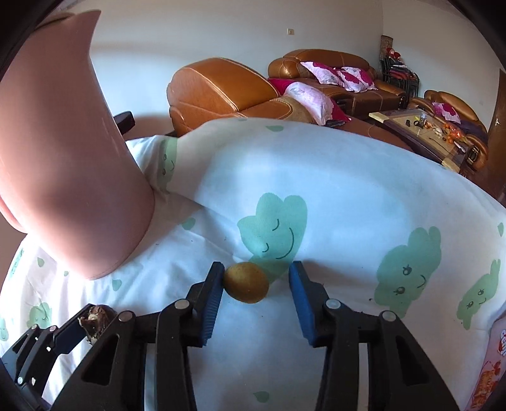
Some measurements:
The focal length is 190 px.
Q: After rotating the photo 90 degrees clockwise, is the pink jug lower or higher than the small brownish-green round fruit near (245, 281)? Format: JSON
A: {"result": "higher"}
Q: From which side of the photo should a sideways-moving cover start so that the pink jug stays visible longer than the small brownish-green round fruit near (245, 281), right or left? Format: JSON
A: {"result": "right"}
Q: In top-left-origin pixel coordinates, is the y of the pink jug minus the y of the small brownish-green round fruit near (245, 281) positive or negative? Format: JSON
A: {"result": "negative"}
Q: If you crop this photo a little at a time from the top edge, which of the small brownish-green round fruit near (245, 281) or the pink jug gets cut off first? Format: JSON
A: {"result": "the pink jug"}
